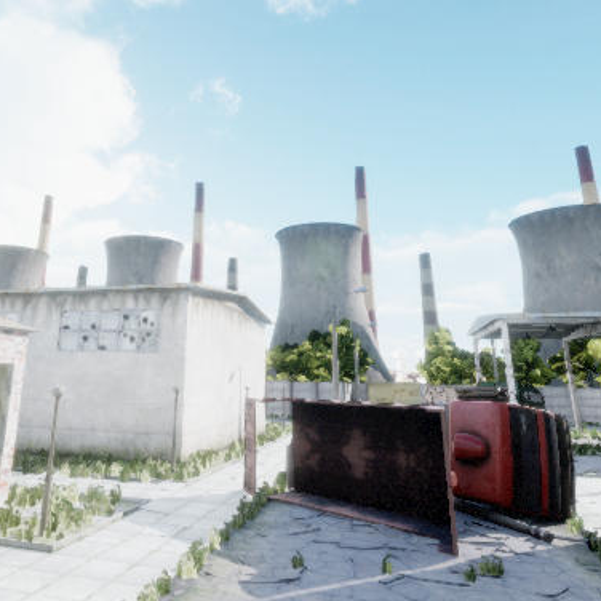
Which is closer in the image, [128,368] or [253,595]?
[253,595]

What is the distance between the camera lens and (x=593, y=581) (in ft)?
40.0

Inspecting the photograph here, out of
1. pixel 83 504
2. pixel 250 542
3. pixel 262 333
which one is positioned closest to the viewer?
pixel 250 542

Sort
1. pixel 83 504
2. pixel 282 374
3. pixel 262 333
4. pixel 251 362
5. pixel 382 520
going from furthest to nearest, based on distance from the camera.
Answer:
pixel 282 374 > pixel 262 333 > pixel 251 362 > pixel 382 520 > pixel 83 504

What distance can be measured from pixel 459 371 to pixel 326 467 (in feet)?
164

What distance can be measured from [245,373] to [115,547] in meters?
22.1

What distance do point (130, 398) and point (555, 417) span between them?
17006 millimetres

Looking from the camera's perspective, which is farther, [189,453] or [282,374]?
[282,374]

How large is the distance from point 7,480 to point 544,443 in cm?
1545

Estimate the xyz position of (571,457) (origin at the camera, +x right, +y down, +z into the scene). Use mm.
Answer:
(7878, 4537, 17652)

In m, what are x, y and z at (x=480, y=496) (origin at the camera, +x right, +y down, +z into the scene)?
(4.90, 5.43, 16.55)

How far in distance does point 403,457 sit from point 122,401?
13.7 metres

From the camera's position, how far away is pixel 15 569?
10.3 metres

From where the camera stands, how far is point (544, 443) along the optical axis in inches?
670

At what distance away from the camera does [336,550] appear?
42.6 ft

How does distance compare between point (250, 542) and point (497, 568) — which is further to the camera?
point (250, 542)

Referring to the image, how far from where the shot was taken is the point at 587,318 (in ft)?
118

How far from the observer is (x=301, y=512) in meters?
16.2

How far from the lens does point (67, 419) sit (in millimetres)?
24341

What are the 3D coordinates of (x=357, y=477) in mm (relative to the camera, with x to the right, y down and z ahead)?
(1537, 5353, 17303)

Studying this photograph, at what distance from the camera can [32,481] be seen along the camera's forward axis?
728 inches

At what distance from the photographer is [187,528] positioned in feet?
45.8

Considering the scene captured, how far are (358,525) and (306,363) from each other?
43.7m
